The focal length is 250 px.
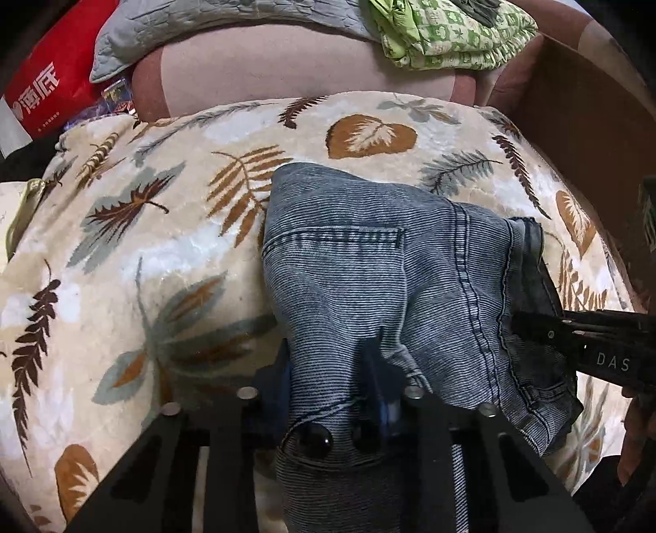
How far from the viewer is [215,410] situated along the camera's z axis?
67mm

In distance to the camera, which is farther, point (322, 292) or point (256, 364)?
point (256, 364)

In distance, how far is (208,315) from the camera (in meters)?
0.156

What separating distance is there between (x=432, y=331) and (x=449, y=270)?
0.128 ft

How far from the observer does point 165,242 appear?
0.591 feet

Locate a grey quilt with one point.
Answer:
(172,29)

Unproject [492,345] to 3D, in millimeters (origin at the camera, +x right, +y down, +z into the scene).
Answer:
(103, 40, 130)

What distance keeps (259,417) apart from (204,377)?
86 millimetres

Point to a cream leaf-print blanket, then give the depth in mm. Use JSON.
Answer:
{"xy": [122, 245], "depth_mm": 175}

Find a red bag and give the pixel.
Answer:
[44,90]

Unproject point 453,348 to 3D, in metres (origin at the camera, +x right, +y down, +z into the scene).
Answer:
(0.070, 0.037, 0.124)

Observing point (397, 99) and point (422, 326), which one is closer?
point (422, 326)

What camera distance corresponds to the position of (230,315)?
0.522 feet

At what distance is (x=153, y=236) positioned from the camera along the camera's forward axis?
181mm

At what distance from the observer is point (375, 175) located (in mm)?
247

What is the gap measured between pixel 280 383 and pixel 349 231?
0.271 feet

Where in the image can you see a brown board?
(586, 135)

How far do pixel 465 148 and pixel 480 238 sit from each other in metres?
0.262

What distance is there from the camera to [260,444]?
0.064 metres

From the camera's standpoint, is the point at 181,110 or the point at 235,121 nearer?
the point at 235,121

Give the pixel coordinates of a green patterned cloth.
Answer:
(451,32)

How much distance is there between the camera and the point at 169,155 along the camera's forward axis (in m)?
0.251
